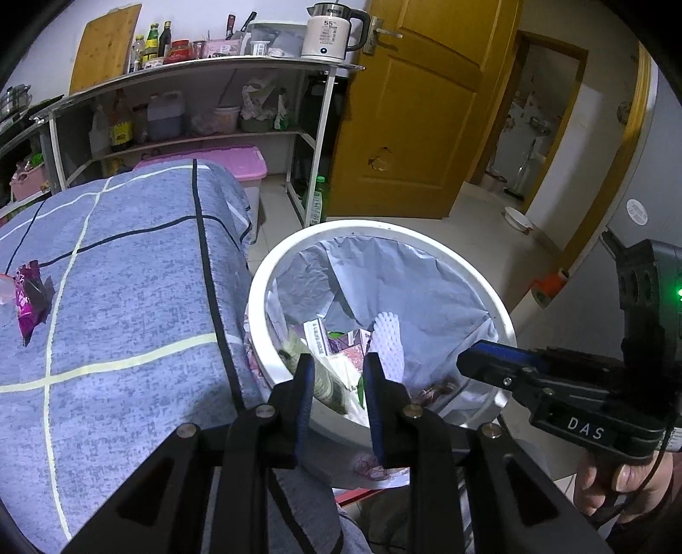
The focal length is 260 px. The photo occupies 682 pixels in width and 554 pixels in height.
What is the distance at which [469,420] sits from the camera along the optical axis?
0.150 m

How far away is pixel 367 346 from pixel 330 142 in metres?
1.030

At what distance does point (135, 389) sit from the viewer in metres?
0.119

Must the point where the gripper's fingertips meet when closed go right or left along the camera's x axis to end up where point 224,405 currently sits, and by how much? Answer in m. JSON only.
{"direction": "left", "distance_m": 0.064}

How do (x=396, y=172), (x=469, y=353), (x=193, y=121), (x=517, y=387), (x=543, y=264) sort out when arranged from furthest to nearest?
(x=543, y=264) → (x=396, y=172) → (x=193, y=121) → (x=469, y=353) → (x=517, y=387)

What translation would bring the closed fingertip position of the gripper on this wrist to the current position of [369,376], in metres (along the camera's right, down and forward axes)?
(0.013, -0.001, -0.029)

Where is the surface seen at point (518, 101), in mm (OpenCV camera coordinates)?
(1999, -2118, 1779)

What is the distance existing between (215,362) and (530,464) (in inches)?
6.40

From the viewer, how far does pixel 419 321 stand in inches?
12.40

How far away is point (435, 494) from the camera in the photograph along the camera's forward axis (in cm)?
4.5

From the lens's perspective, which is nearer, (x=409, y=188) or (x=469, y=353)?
(x=469, y=353)

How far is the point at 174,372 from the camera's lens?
13.4cm

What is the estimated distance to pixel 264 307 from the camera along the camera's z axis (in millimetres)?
187

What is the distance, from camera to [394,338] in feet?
0.982

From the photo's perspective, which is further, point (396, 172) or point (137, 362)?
point (396, 172)

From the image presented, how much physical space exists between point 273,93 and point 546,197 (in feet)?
7.369

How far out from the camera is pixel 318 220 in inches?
44.34

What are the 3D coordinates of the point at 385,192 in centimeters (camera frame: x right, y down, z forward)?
(23.9, -50.0, 122.5)

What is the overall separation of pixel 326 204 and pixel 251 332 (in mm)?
1033

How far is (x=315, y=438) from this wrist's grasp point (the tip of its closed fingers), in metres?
0.058

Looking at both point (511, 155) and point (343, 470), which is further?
point (511, 155)

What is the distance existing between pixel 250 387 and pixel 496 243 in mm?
1797

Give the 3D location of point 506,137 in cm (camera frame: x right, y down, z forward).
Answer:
(187.4, -173.2, 208.0)

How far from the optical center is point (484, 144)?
1.944 metres

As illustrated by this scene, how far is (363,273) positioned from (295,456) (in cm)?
26.8

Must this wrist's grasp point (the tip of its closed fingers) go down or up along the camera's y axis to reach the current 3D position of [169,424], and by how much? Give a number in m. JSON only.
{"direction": "down", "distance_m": 0.039}

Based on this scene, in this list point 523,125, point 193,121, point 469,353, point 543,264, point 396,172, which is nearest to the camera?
point 469,353
